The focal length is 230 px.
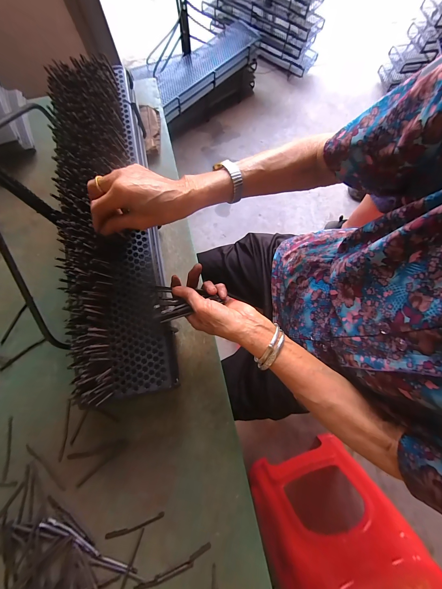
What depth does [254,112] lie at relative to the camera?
139.9 centimetres

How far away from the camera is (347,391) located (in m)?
0.300

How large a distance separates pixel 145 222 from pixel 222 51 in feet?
4.839

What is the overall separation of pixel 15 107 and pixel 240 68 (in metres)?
1.161

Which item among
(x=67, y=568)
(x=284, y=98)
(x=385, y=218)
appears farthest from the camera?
(x=284, y=98)

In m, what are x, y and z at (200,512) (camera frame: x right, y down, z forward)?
(-0.035, 0.365, 0.390)

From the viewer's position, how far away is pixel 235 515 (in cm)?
38.9

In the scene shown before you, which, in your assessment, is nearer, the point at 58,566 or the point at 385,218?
the point at 385,218

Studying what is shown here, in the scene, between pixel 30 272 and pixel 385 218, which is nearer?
pixel 385 218

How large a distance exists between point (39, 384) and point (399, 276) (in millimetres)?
566

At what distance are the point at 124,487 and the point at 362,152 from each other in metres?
0.599

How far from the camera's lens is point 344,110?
1326mm

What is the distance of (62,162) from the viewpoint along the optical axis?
14.98 inches

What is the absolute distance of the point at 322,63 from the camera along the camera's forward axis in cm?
141.3

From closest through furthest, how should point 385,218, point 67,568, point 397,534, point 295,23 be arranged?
point 385,218
point 67,568
point 397,534
point 295,23

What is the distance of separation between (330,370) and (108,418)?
0.374 m

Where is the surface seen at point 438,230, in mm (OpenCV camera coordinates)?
(180, -53, 192)

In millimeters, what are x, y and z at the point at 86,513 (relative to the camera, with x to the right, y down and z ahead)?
(-219, 356, 379)

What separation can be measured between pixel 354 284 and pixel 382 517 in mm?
703

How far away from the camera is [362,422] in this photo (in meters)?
0.281

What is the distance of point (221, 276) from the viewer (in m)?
0.569

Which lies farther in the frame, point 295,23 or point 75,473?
point 295,23

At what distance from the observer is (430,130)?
0.196 m
